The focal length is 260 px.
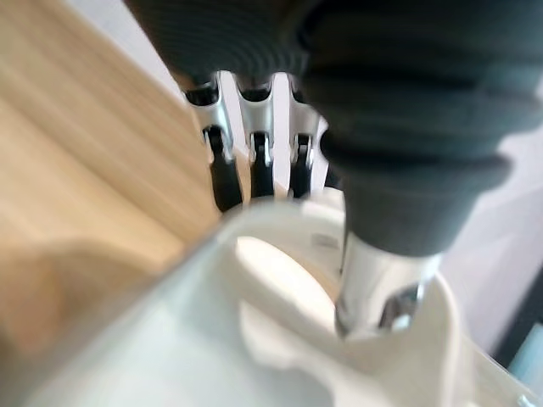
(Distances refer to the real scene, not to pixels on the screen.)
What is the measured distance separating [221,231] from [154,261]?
0.03 meters

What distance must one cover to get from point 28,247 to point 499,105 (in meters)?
0.14

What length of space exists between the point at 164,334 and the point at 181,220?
0.164ft

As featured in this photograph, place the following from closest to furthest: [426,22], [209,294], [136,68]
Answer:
1. [426,22]
2. [209,294]
3. [136,68]

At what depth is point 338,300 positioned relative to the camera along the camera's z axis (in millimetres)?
74

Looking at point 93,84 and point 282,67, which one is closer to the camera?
point 282,67

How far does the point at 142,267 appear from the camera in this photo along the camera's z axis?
0.342ft

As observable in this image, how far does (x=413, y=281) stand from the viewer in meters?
0.06

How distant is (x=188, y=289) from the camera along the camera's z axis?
0.09 m

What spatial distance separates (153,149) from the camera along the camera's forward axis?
112 mm

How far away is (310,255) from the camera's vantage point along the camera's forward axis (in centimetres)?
10.9

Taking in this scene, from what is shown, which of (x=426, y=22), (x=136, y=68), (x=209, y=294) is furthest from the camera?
(x=136, y=68)

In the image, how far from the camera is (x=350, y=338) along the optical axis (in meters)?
0.08

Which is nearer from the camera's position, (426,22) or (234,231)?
(426,22)

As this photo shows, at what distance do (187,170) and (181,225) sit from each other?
0.02 meters

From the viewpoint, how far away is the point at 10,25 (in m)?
0.11

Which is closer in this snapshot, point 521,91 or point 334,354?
point 521,91

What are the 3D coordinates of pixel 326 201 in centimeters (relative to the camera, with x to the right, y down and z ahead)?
(2.0, -0.4, 10.5)

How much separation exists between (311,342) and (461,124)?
88 millimetres

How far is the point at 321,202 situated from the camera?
106 millimetres

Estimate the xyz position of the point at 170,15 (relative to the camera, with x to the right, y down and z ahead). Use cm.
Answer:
(-2.0, -3.6, 4.8)

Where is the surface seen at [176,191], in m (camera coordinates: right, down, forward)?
(-0.045, -0.008, 0.113)

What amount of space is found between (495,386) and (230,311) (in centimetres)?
17.0
